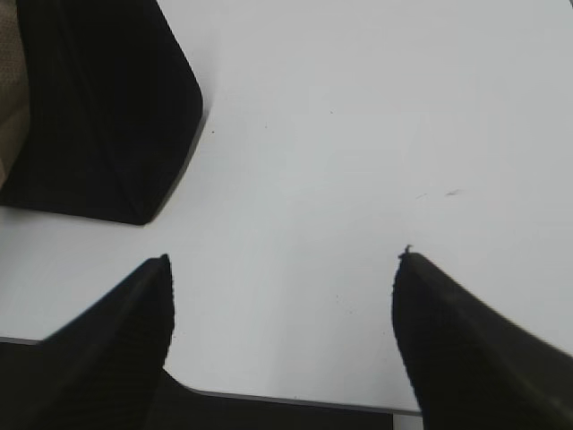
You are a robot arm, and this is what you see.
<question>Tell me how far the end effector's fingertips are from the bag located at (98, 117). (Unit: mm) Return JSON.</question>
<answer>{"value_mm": 250}</answer>
